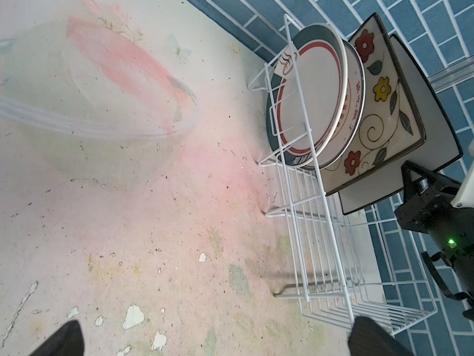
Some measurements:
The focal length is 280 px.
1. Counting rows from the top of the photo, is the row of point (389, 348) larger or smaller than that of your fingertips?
larger
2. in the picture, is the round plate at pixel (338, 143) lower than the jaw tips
no
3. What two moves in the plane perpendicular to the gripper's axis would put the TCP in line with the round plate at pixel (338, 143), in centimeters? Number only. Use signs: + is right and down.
[16.9, 6.4]
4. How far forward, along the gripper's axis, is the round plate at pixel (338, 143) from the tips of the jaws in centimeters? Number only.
29.5
